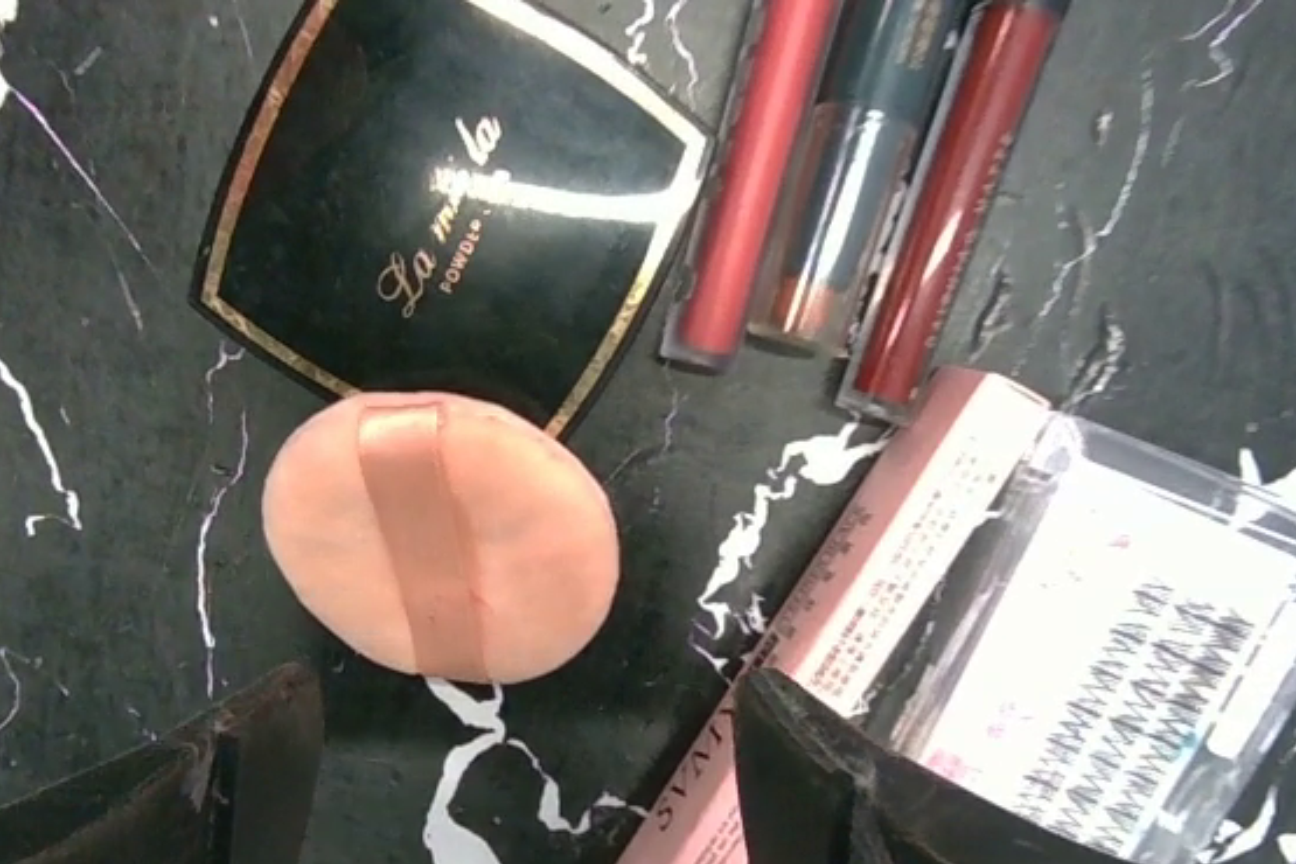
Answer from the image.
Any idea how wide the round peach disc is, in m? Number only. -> 0.057
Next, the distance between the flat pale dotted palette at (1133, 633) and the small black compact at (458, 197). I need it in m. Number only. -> 0.145
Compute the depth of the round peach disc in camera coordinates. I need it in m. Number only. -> 0.157
